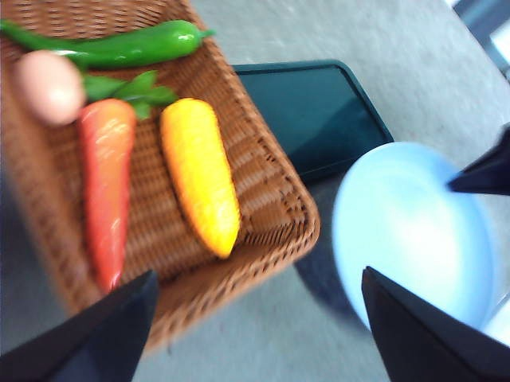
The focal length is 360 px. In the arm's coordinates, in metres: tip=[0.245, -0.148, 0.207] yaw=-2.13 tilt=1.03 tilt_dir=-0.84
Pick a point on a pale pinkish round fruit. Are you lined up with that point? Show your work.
Pale pinkish round fruit: at (48, 85)
Spot straight below the gripper: (157, 367)
Gap right in the image ≈ -0.121 m
Gap up in the image ≈ 0.172 m
Image right, in the arm's axes = (cos(yaw), sin(yaw)) = (cos(-2.13), sin(-2.13)) = (-0.531, -0.848)
Image up, in the arm's axes = (-sin(yaw), cos(yaw)) = (0.848, -0.531)
Move = gap right × image right + gap up × image up = -0.121 × (-0.531, -0.848) + 0.172 × (0.848, -0.531) = (0.210, 0.011) m
New position = tip + move = (0.245, -0.148) + (0.210, 0.011) = (0.455, -0.137) m
Length of the move = √(0.210² + 0.011²) = 0.210 m
Lined up (within 0.02 m)? 0.210 ≥ 0.02, so no
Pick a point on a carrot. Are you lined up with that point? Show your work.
Carrot: at (106, 191)
Spot straight below the gripper: (157, 367)
Gap right in the image ≈ -0.063 m
Gap up in the image ≈ 0.103 m
Image right, in the arm's axes = (cos(yaw), sin(yaw)) = (cos(-2.13), sin(-2.13)) = (-0.531, -0.848)
Image up, in the arm's axes = (-sin(yaw), cos(yaw)) = (0.848, -0.531)
Move = gap right × image right + gap up × image up = -0.063 × (-0.531, -0.848) + 0.103 × (0.848, -0.531) = (0.121, -0.001) m
New position = tip + move = (0.245, -0.148) + (0.121, -0.001) = (0.366, -0.149) m
Length of the move = √(0.121² + (-0.001)²) = 0.121 m
Lined up (within 0.02 m)? 0.121 ≥ 0.02, so no
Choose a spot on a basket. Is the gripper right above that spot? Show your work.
Basket: at (274, 199)
Spot straight below the gripper: (157, 367)
Gap right in the image ≈ 0.070 m
Gap up in the image ≈ 0.133 m
Image right, in the arm's axes = (cos(yaw), sin(yaw)) = (cos(-2.13), sin(-2.13)) = (-0.531, -0.848)
Image up, in the arm's axes = (-sin(yaw), cos(yaw)) = (0.848, -0.531)
Move = gap right × image right + gap up × image up = 0.070 × (-0.531, -0.848) + 0.133 × (0.848, -0.531) = (0.076, -0.130) m
New position = tip + move = (0.245, -0.148) + (0.076, -0.130) = (0.321, -0.278) m
Length of the move = √(0.076² + (-0.130)²) = 0.151 m
Lined up (within 0.02 m)? 0.151 ≥ 0.02, so no
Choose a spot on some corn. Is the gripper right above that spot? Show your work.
Corn: at (199, 184)
Spot straight below the gripper: (157, 367)
Gap right in the image ≈ 0.000 m
Gap up in the image ≈ 0.122 m
Image right, in the arm's axes = (cos(yaw), sin(yaw)) = (cos(-2.13), sin(-2.13)) = (-0.531, -0.848)
Image up, in the arm's axes = (-sin(yaw), cos(yaw)) = (0.848, -0.531)
Move = gap right × image right + gap up × image up = 0.000 × (-0.531, -0.848) + 0.122 × (0.848, -0.531) = (0.103, -0.065) m
New position = tip + move = (0.245, -0.148) + (0.103, -0.065) = (0.348, -0.213) m
Length of the move = √(0.103² + (-0.065)²) = 0.122 m
Lined up (within 0.02 m)? 0.122 ≥ 0.02, so no
